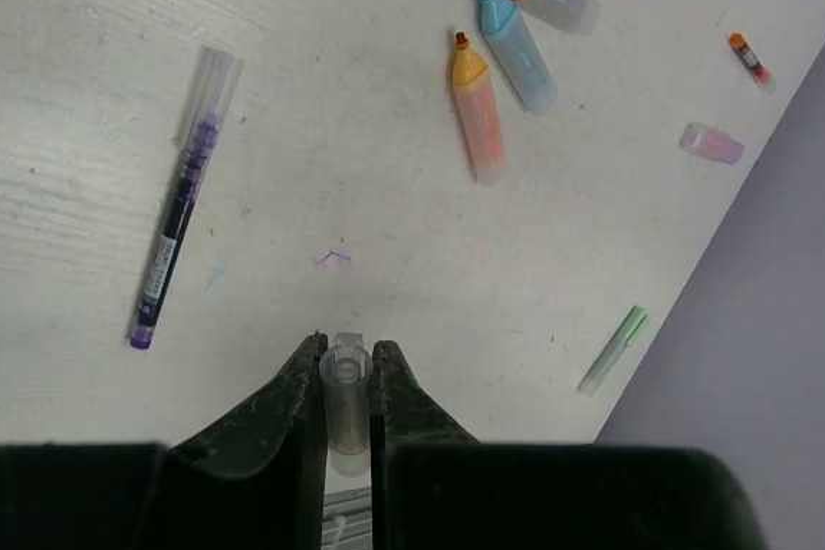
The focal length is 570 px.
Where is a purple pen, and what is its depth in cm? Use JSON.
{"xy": [220, 68], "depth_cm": 23.9}
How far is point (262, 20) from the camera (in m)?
0.240
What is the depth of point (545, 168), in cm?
41.8
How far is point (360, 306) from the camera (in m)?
0.361
